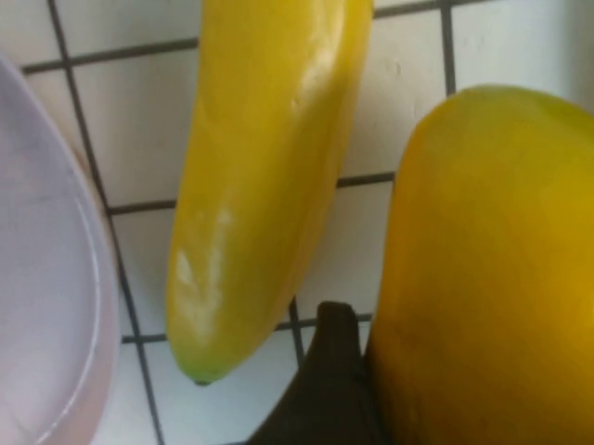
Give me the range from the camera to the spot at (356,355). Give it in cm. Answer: 8.9 cm from the camera.
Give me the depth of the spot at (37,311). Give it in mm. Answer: Around 188 mm.
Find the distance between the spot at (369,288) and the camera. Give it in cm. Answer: The spot at (369,288) sits about 17.9 cm away.
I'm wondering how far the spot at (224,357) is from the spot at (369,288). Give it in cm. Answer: Best guess: 5.8 cm.
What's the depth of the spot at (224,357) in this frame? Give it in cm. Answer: The camera is 14.1 cm from the spot at (224,357).
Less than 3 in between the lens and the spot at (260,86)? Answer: No
